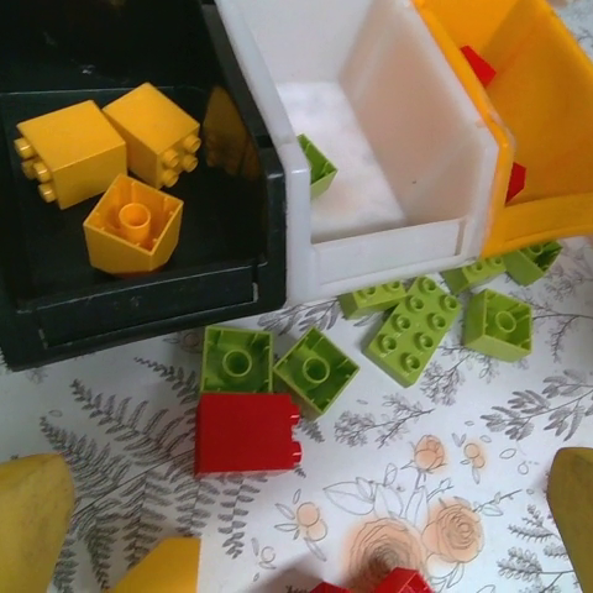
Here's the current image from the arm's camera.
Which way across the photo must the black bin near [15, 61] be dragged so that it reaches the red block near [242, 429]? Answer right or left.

right

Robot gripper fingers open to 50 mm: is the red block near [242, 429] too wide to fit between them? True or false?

false

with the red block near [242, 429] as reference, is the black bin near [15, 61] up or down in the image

up

